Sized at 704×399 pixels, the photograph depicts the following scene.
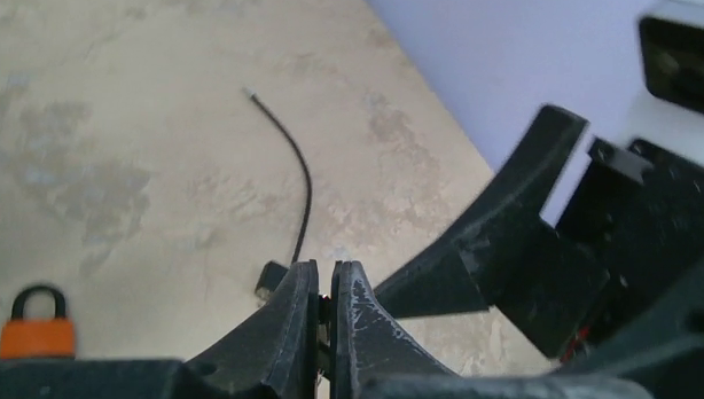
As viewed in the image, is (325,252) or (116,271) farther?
(325,252)

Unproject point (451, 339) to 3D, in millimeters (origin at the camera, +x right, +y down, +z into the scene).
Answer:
(110, 155, 548)

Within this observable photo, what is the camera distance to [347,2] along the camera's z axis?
790 mm

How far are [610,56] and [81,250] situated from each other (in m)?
0.651

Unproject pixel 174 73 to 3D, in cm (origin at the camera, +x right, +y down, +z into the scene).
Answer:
(-19.3, -13.7, 53.4)

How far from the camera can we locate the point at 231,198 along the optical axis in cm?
49.1

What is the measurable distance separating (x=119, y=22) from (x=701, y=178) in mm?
550

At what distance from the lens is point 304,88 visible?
0.631 meters

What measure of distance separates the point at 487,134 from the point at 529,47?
14.8 centimetres

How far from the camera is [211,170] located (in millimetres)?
496

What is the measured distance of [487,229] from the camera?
0.209 meters

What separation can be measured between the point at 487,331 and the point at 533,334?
38.2cm

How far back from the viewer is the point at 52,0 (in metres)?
0.498

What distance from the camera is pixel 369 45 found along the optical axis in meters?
0.762

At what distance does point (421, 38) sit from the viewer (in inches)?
32.45

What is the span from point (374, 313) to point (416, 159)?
23.13 inches

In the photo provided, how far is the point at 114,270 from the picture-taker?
39.9 cm

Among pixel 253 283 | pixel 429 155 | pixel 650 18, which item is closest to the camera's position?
pixel 650 18

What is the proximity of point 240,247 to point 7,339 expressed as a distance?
0.194 meters

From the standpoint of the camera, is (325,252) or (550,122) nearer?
(550,122)

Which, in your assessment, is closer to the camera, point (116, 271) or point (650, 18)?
point (650, 18)

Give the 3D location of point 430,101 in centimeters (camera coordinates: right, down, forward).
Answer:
(12.4, -15.5, 77.3)

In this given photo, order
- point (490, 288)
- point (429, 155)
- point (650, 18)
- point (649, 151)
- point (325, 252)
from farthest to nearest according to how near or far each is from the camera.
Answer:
point (429, 155) > point (325, 252) > point (490, 288) > point (649, 151) > point (650, 18)
